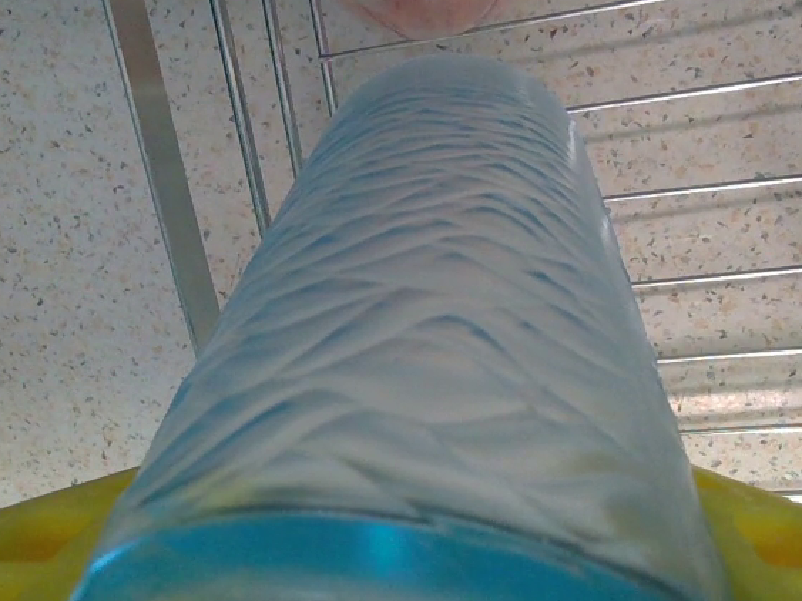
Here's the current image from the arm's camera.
<question>I need the distance between the fingertips and the blue cup located at (415,343).</question>
<answer>4.0 cm</answer>
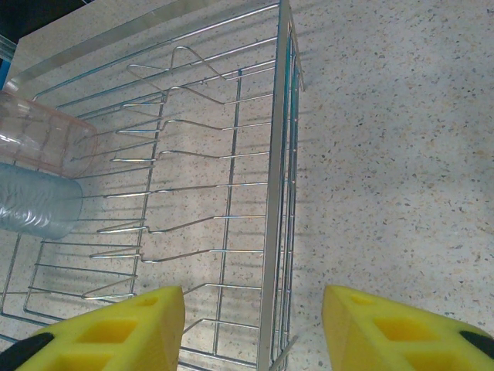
<question>I need the distance between the fingertips and the pink cup located at (46,142).</question>
<answer>38.4 cm</answer>
